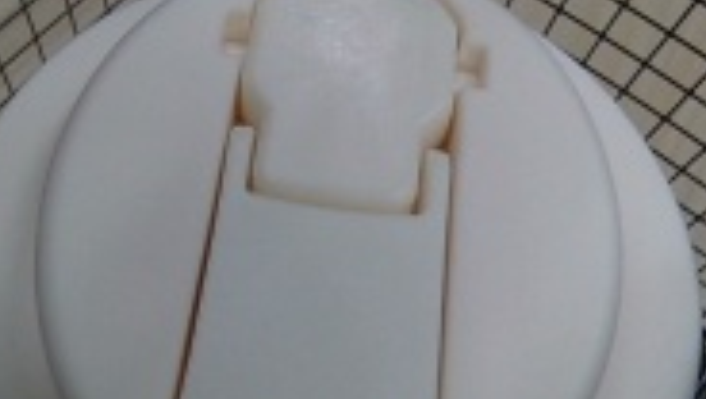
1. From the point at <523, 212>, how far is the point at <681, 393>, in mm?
26 millimetres
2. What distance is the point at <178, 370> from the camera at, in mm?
73 millimetres
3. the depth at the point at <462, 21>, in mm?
93 millimetres
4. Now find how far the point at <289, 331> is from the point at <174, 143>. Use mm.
23 millimetres
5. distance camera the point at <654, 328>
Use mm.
89 millimetres
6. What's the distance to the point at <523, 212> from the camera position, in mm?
82 millimetres
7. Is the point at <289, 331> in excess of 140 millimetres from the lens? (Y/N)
N
